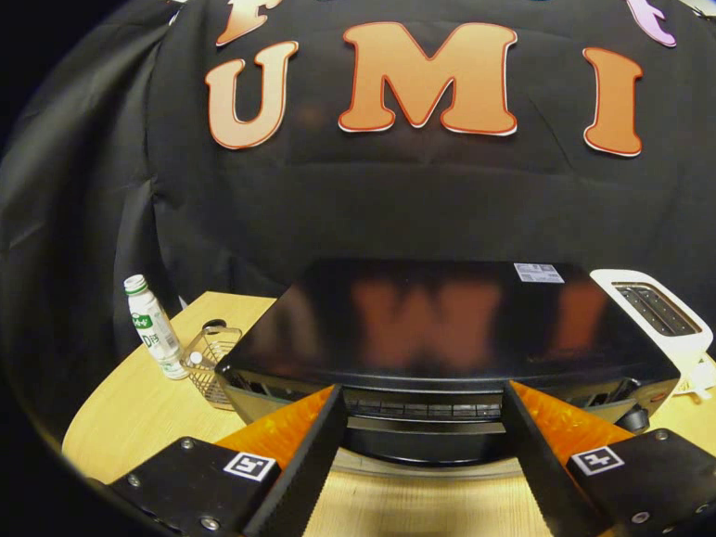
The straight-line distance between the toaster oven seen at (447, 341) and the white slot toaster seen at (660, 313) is 28.3 centimeters.
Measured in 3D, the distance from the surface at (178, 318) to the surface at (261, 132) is 49.3 centimeters.
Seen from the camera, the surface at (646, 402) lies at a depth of 11.2 centimeters.
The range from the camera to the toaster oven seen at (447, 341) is 18.1 centimeters.
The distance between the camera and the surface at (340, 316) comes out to 22.0 centimeters.
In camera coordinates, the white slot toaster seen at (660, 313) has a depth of 21.1 centimeters.
